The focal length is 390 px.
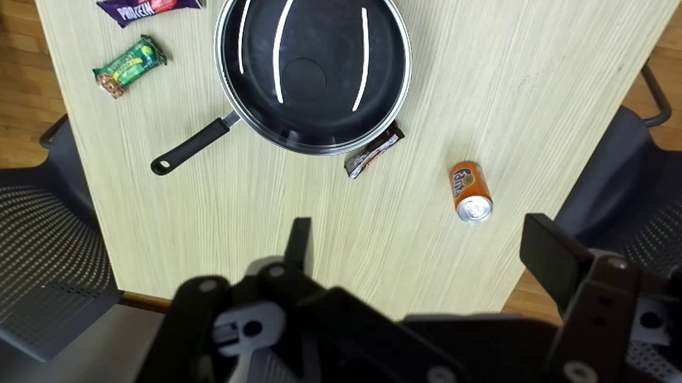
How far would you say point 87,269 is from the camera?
1118 mm

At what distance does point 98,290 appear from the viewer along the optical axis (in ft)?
3.688

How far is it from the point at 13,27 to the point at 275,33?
1.403 metres

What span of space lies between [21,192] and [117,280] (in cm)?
35.5

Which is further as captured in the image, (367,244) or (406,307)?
(406,307)

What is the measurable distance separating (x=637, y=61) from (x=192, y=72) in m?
0.667

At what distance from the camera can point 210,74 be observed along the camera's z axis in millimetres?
636

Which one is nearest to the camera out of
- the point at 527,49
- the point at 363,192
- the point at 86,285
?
the point at 527,49

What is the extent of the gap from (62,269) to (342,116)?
0.932m

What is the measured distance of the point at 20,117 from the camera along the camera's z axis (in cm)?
160.6

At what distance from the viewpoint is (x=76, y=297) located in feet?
3.508

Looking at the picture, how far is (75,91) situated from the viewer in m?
0.684

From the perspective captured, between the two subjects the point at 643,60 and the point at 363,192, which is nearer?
the point at 643,60

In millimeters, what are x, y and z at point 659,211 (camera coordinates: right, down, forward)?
(689, 55, 852)

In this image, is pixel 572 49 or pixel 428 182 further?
pixel 428 182

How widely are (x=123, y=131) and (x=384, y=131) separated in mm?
482

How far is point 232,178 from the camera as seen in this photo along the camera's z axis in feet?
2.463

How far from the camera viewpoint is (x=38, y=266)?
1007 millimetres

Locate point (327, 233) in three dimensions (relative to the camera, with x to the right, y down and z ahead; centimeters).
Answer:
(-3.6, 9.7, 80.1)

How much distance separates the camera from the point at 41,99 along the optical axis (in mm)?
1546

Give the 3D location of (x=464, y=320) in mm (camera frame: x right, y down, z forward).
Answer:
(28, 32, 92)

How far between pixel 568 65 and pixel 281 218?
0.562m

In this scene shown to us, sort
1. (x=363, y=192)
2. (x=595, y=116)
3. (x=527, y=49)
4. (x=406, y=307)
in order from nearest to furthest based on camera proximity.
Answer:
(x=527, y=49)
(x=595, y=116)
(x=363, y=192)
(x=406, y=307)
